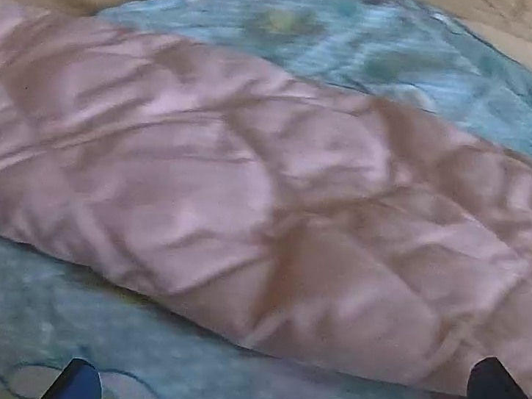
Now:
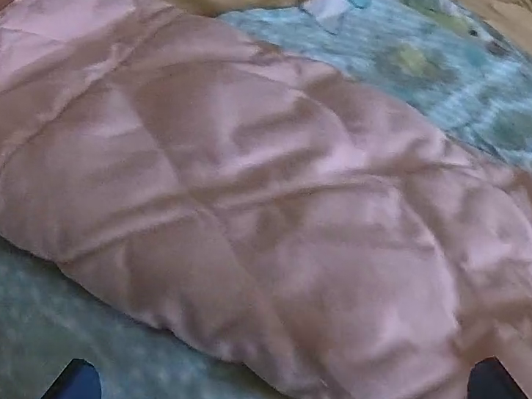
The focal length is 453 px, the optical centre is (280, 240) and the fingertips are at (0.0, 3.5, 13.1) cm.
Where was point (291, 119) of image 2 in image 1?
[128, 79]
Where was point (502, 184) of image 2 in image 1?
[351, 109]
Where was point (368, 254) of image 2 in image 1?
[172, 166]
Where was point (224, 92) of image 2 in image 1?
[74, 69]
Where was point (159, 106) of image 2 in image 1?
[27, 88]
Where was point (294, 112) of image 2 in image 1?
[133, 75]
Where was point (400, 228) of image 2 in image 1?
[215, 147]
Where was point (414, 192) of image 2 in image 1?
[237, 120]
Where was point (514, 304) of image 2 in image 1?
[339, 202]
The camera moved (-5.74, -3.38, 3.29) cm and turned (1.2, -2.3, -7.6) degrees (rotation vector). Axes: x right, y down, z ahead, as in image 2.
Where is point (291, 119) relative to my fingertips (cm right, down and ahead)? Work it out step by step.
Match in image 1: (128, 79)
Lens distortion: too large to triangulate
Depth by eye ≈ 15.9 cm
Right of the camera ≈ 0.4 cm
Down from the camera ≈ -4.4 cm
From the fingertips = (right, down, depth) - fingertips = (0.4, -4.4, 15.9) - (0.0, 3.5, 13.1) = (0.4, -7.9, 2.8) cm
Would the fingertips close on that exact spot? no
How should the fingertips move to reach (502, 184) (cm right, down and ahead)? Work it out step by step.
Match in image 1: (351, 109)
Lens distortion: too large to triangulate
Depth by eye ≈ 21.2 cm
Right of the camera ≈ 11.4 cm
Down from the camera ≈ -2.9 cm
From the fingertips = (right, down, depth) - fingertips = (11.4, -2.9, 21.2) - (0.0, 3.5, 13.1) = (11.4, -6.4, 8.1) cm
Would the fingertips close on that exact spot? no
